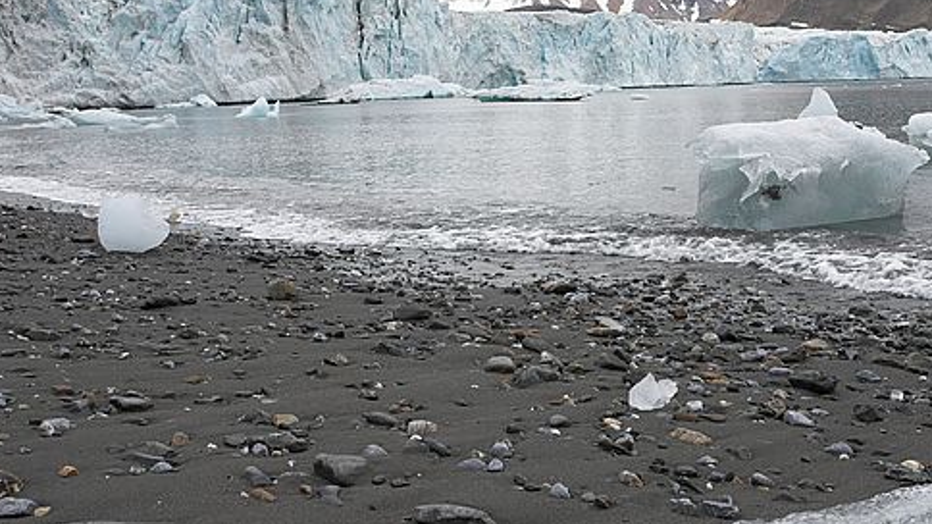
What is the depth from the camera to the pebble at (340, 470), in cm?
336.7
